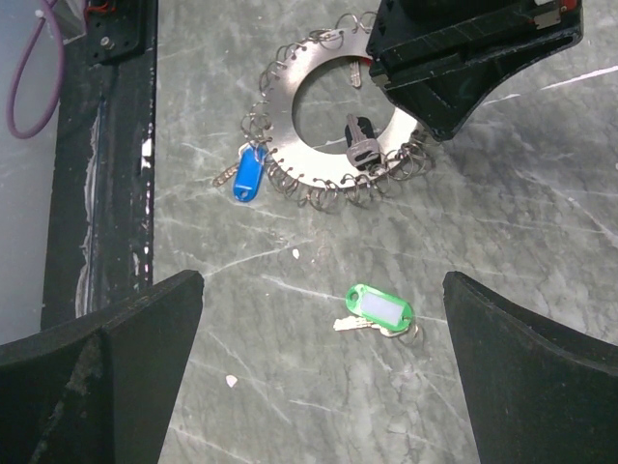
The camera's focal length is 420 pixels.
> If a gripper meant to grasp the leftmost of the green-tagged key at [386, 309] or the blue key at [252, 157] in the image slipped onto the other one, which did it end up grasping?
the green-tagged key
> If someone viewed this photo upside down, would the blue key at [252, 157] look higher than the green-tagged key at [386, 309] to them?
no
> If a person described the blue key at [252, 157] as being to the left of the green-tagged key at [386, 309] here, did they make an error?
no
